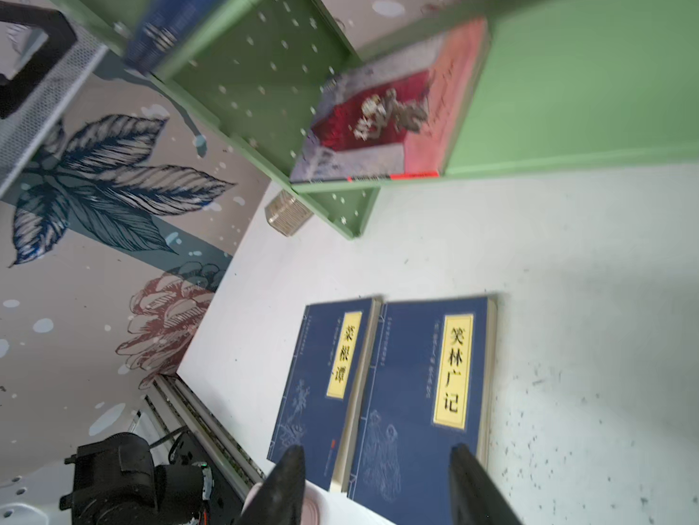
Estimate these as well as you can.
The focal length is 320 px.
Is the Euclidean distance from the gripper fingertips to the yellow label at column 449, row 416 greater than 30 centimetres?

No

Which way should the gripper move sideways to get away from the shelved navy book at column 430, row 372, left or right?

Left

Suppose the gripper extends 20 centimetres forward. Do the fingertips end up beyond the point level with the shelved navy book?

Yes

